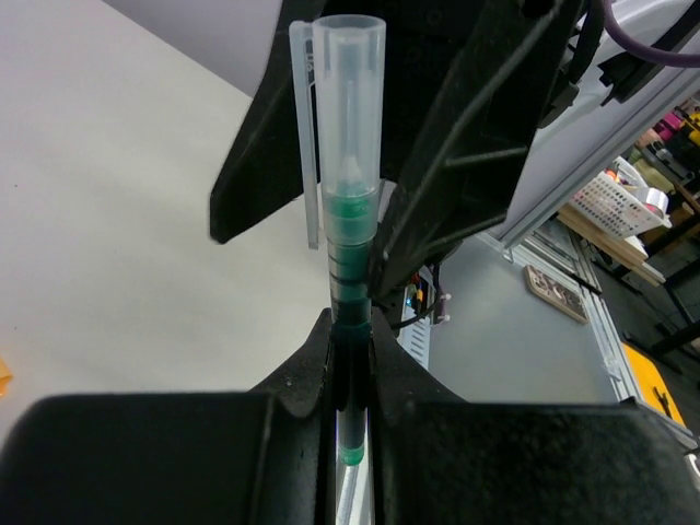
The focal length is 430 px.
Roughly how far is pixel (60, 20) from pixel (346, 287) in the actual scene?
A: 43.2 centimeters
B: 68.6 centimeters
B
Between pixel (26, 232) and pixel (167, 58), how much farther out is the latter?
A: 16.4 centimeters
B: 50.3 centimeters
C: 88.1 centimeters
D: 28.8 centimeters
D
What depth does the camera see pixel (60, 20) at?
A: 33.7 centimeters
B: 56.0 centimeters
B
Which of pixel (628, 140) and pixel (65, 301) is at the front, depth-wise?
A: pixel (65, 301)
B: pixel (628, 140)
A
Let me know the depth of pixel (431, 369).
A: 50.3 centimeters
B: 10.8 centimeters
C: 23.3 centimeters
D: 108.7 centimeters
A
In three-dimensional space, how far apart are pixel (65, 301) and pixel (628, 140)?
A: 26.1 centimeters
B: 138.4 centimeters
C: 45.5 centimeters
D: 79.4 centimeters
D
Find the distance between pixel (346, 287) and the camera.
A: 4.7 centimeters
B: 1.1 centimeters
C: 2.3 centimeters
D: 9.8 centimeters
D
